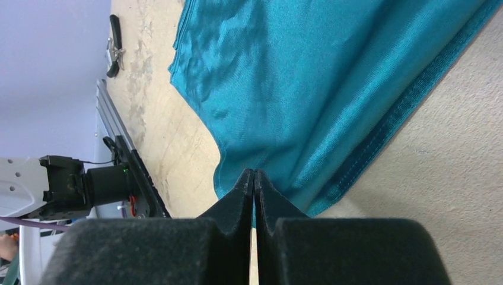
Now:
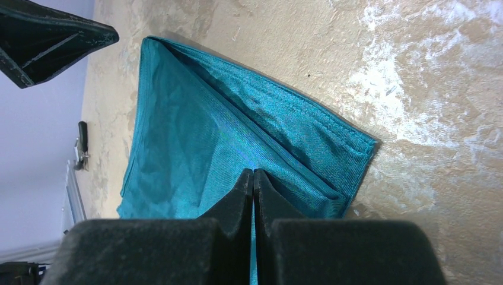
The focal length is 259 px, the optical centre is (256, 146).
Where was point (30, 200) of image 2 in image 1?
[62, 123]
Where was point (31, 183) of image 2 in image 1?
[62, 102]
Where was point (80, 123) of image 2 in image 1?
[111, 17]
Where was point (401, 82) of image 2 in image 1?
out of view
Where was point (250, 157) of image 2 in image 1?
out of view
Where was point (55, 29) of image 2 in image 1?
out of view
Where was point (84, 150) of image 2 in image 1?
[118, 47]
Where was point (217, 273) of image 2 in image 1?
on the gripper
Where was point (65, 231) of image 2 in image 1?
[99, 159]
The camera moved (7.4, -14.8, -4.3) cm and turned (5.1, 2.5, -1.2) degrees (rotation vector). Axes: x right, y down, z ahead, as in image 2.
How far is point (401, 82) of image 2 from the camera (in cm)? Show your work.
Same point in image 1: out of view, so can't triangulate
Depth by eye ≈ 10.0 cm
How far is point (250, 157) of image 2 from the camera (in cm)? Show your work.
Same point in image 1: out of view, so can't triangulate
Depth by eye ≈ 15.7 cm
